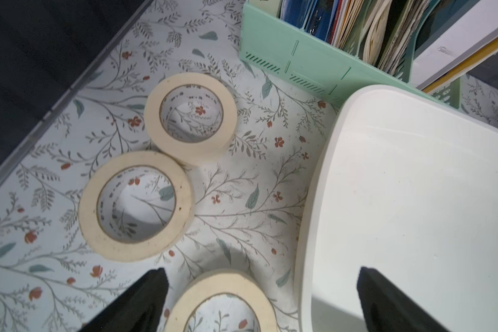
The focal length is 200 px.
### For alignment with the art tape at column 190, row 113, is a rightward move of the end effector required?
Nope

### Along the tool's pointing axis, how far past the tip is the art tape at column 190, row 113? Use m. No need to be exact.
The art tape at column 190, row 113: 0.24 m.

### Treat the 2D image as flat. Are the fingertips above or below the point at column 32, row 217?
In the 2D image, the fingertips are below the point at column 32, row 217.

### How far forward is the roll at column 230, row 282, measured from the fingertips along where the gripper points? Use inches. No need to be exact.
Roughly 3 in.

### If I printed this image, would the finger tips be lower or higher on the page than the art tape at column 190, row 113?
In the image, the finger tips appear lower than the art tape at column 190, row 113.

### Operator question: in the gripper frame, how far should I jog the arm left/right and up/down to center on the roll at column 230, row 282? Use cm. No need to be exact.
You'd move 3 cm left and 12 cm down.

